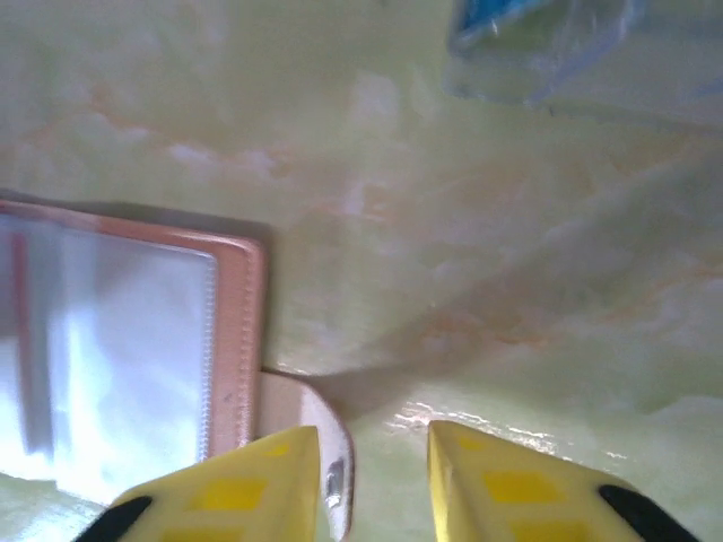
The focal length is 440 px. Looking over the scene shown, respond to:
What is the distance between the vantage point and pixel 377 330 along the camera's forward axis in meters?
0.124

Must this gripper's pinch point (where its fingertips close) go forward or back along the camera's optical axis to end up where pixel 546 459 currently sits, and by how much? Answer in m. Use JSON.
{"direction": "back", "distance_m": 0.021}

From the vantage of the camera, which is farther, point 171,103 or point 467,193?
point 171,103

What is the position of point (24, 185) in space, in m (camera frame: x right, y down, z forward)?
(-0.120, -0.030, 0.153)

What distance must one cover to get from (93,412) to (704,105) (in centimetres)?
20.0

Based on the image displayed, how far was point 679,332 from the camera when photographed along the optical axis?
103 millimetres

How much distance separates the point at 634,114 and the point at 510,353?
64 millimetres

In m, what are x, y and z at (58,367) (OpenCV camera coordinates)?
(-0.108, 0.034, 0.154)

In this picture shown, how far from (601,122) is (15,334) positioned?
0.650ft

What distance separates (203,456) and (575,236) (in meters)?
0.133

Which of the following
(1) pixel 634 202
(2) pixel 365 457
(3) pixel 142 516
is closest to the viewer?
(3) pixel 142 516

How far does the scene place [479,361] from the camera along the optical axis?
0.117 m

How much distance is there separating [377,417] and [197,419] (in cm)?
6.2

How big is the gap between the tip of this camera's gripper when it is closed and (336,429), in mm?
42

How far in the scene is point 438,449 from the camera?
78mm

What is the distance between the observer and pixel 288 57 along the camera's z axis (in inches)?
4.69

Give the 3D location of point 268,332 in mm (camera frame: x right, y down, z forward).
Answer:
(-29, 19, 134)

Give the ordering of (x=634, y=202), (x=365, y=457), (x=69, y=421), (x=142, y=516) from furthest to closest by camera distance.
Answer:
(x=69, y=421) → (x=365, y=457) → (x=634, y=202) → (x=142, y=516)

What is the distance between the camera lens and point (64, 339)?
0.151 metres

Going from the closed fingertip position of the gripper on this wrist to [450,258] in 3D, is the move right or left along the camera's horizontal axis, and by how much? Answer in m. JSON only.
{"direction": "right", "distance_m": 0.021}

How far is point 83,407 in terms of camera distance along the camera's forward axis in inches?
6.10

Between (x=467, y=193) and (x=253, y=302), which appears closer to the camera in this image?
(x=467, y=193)

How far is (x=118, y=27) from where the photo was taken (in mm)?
133

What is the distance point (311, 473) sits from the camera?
0.084 m

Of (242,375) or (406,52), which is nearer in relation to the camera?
(406,52)

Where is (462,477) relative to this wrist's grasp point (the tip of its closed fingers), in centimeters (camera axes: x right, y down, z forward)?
(1.3, -0.5, -2.6)

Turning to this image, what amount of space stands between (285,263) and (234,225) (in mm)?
20
